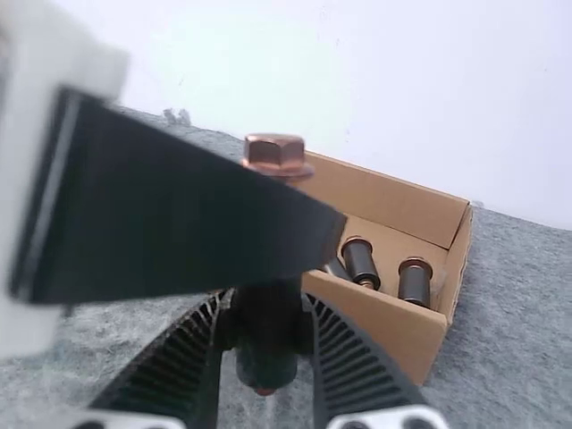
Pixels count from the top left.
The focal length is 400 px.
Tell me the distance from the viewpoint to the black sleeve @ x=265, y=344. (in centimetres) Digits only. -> 11.2
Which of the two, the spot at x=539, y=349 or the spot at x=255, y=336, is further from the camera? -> spot at x=539, y=349
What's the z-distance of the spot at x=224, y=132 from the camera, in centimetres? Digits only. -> 50.6
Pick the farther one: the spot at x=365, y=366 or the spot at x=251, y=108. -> spot at x=251, y=108
